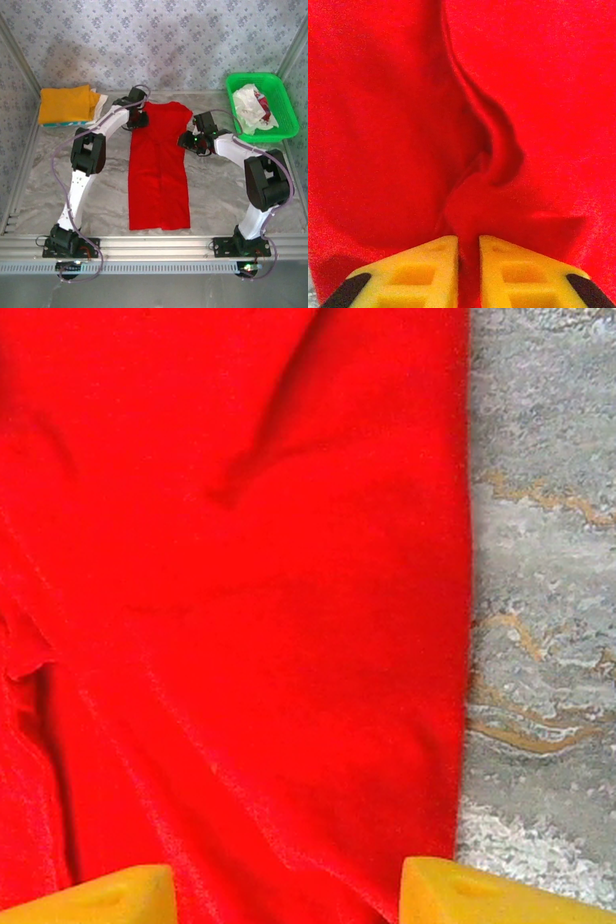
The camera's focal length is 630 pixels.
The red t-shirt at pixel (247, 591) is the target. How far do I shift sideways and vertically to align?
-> left: 0.009 meters, then up: 0.018 meters
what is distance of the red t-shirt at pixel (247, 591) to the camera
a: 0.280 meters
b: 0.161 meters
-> b
